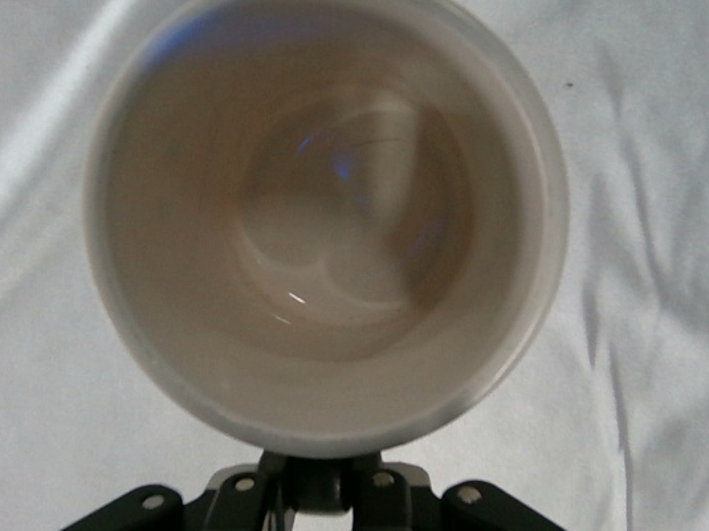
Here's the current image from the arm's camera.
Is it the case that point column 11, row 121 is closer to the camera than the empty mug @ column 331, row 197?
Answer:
no
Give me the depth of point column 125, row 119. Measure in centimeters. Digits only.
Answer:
10.6
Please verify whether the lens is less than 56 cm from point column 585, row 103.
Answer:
yes
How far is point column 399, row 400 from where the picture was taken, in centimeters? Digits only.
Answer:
12.0
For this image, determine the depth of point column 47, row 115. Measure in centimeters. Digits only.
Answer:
22.2
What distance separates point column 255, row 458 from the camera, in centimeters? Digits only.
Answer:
24.6
